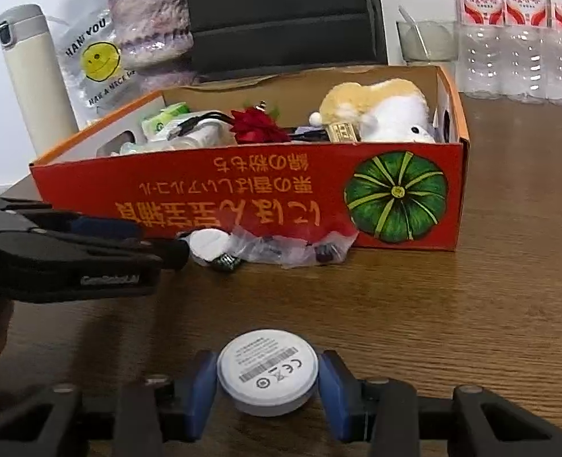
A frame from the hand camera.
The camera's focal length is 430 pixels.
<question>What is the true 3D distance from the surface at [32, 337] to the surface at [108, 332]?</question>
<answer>Just about 6.0 centimeters.</answer>
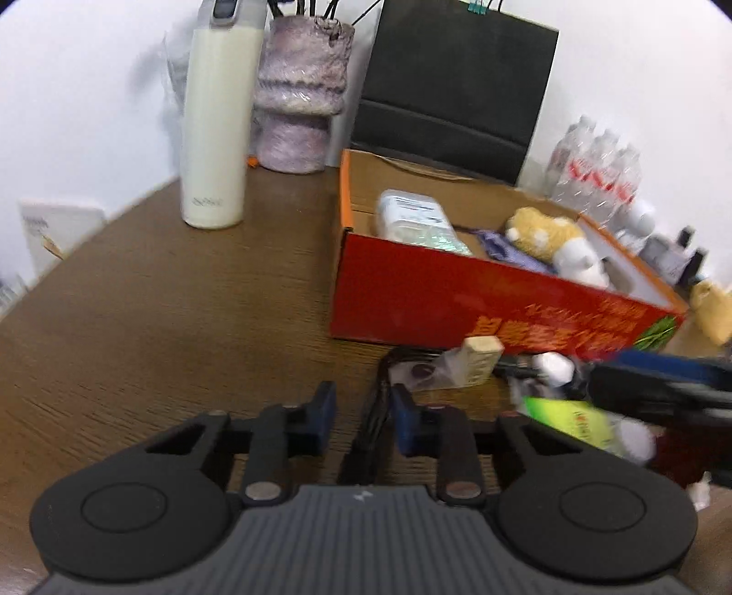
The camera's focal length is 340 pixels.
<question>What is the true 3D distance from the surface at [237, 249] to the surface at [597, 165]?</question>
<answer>Just about 60.3 centimeters.</answer>
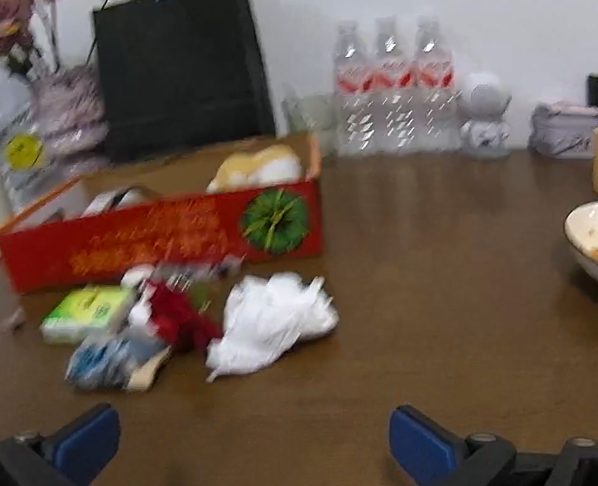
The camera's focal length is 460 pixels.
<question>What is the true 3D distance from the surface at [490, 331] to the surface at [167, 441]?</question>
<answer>Just about 20.4 centimeters.</answer>
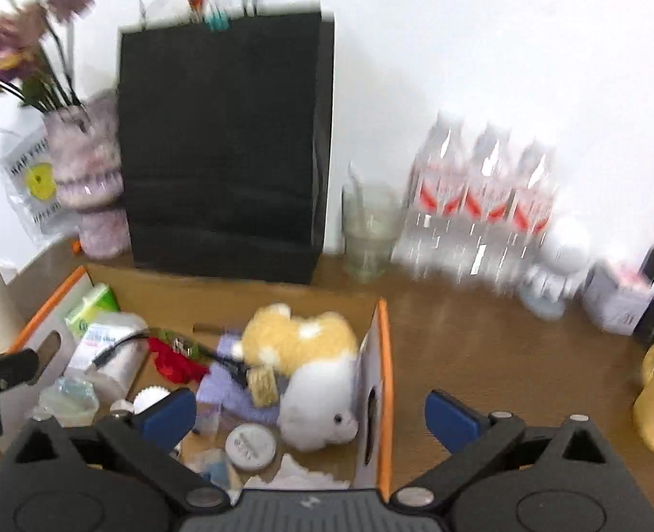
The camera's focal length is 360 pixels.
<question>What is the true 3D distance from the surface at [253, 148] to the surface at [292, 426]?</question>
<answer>Just about 27.3 centimeters.</answer>
